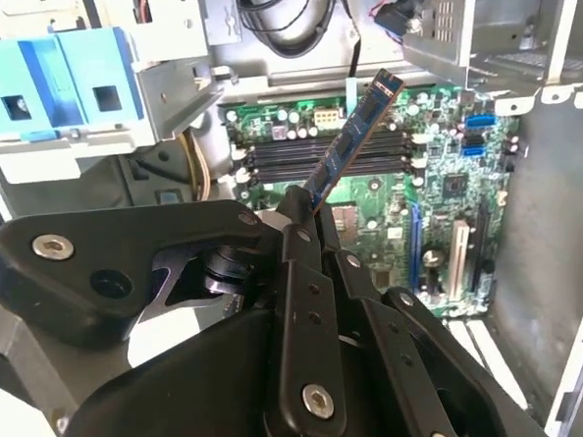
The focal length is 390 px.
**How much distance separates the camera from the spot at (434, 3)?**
Approximately 221 millimetres.

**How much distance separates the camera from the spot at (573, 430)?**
Approximately 264 millimetres.

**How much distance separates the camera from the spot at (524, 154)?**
Approximately 319 millimetres.

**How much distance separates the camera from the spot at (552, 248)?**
Approximately 296 millimetres.

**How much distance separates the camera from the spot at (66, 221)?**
Approximately 76 millimetres.

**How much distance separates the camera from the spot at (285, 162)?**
Approximately 340 millimetres.

